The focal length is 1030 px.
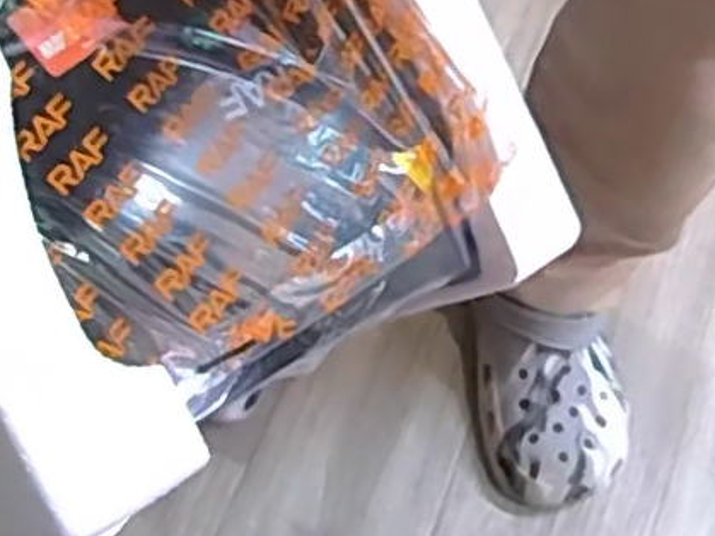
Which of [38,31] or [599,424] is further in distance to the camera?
[599,424]

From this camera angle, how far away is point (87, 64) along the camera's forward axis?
32.4cm

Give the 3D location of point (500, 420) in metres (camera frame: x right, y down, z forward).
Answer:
(0.105, 0.122, 0.894)

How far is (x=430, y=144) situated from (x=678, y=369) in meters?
0.642

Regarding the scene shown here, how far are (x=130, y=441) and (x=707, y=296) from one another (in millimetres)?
815

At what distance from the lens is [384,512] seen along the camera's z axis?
2.838 feet

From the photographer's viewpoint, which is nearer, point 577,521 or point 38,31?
point 38,31

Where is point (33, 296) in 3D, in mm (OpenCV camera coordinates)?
(-92, 8, 284)

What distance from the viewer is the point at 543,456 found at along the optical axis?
2.866 ft

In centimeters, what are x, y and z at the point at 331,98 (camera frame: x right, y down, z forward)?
(-1.1, -6.1, 37.9)

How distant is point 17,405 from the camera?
0.276 metres

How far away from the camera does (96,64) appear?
32.6 centimetres

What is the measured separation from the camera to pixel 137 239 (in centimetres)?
31.9

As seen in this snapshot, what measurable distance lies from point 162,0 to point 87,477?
0.161 metres

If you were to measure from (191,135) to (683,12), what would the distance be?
0.303 m

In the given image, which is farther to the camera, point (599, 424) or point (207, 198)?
point (599, 424)

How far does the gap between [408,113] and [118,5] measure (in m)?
0.124

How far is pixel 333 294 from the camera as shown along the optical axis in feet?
1.190

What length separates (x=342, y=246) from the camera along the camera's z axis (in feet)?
1.220

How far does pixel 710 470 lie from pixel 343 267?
65.5cm

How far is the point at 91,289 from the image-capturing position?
30.7cm
